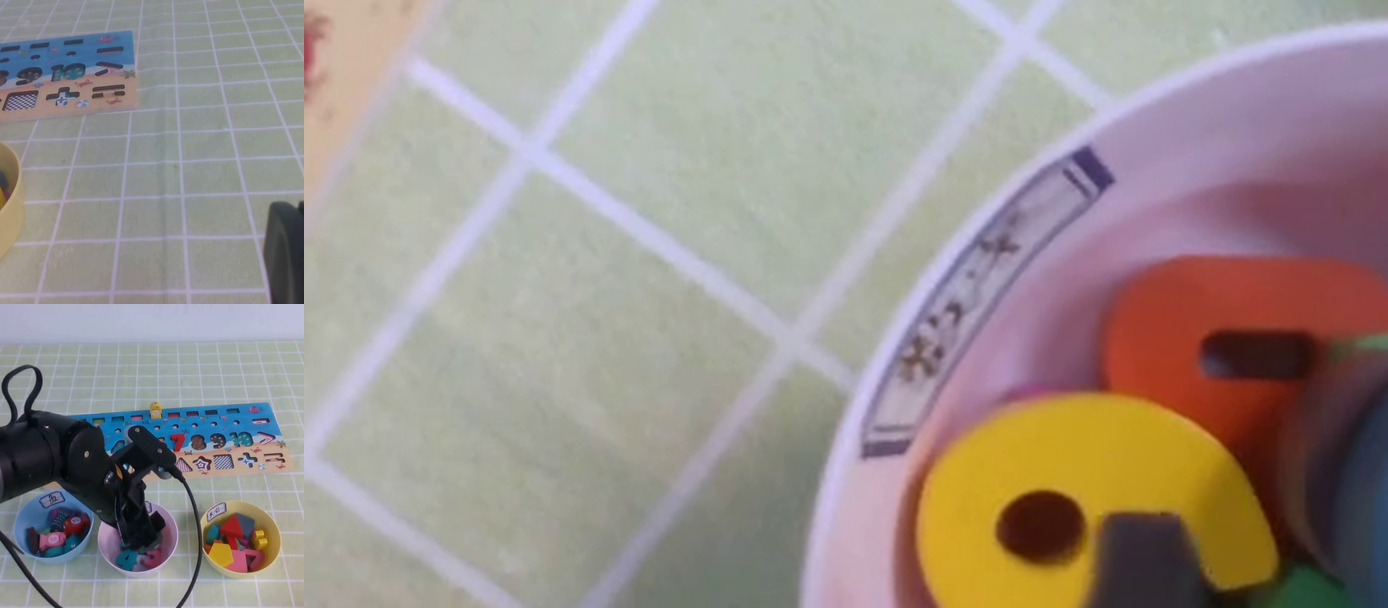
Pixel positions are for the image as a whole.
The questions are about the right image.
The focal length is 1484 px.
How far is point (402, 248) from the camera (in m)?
0.19
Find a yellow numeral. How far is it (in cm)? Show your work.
Location: (1073, 509)
Edges: (924, 572), (1234, 460)
Size in the image = sqrt((1234 - 924)**2 + (572 - 460)**2) = 330 px
Physical size ~ 3.7 cm
Depth = focal length * physical size / size in the image = 1484 * 3.7 / 330 = 16.6 cm
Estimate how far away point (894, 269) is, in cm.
19.5
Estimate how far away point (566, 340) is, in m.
0.19
